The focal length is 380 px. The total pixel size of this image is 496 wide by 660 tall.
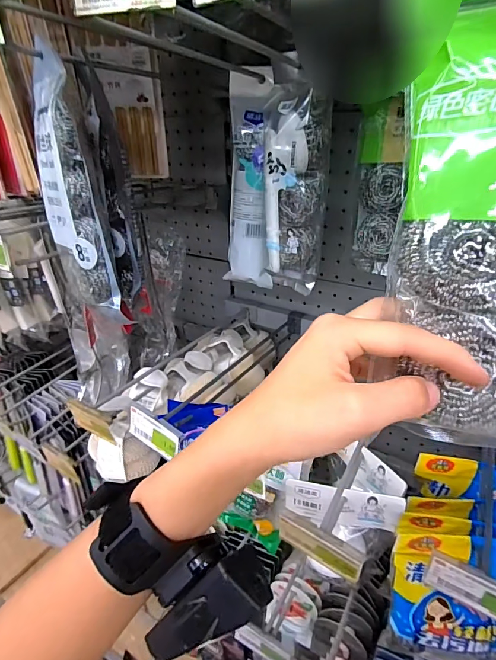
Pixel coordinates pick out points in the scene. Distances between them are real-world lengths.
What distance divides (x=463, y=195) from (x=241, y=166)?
409 mm

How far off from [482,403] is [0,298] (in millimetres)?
763

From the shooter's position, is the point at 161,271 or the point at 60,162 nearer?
the point at 60,162

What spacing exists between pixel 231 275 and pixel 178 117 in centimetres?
37.0

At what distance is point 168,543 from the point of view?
19.1 cm

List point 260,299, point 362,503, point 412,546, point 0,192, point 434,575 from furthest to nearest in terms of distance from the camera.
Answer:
1. point 260,299
2. point 0,192
3. point 362,503
4. point 412,546
5. point 434,575

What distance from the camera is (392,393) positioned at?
0.552ft

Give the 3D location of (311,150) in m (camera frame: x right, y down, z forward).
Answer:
(0.071, -0.203, 0.426)

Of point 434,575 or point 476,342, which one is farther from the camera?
point 434,575

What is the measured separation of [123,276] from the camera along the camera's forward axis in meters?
0.46

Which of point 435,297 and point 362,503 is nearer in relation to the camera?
point 435,297

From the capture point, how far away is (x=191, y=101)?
27.68 inches

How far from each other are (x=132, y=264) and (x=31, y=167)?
150 millimetres

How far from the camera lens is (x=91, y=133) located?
0.40 m

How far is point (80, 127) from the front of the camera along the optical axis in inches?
13.63

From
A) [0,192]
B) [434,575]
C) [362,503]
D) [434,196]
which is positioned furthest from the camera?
[0,192]

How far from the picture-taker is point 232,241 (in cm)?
57.0

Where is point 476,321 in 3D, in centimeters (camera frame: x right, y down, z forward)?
(10.8, -0.4, 17.8)

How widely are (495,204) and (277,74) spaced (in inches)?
14.23

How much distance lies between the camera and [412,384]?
0.559 feet

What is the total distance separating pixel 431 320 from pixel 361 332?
37 mm

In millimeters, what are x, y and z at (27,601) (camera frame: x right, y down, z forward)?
(-116, 142, 198)

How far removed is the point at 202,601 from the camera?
19.3 cm
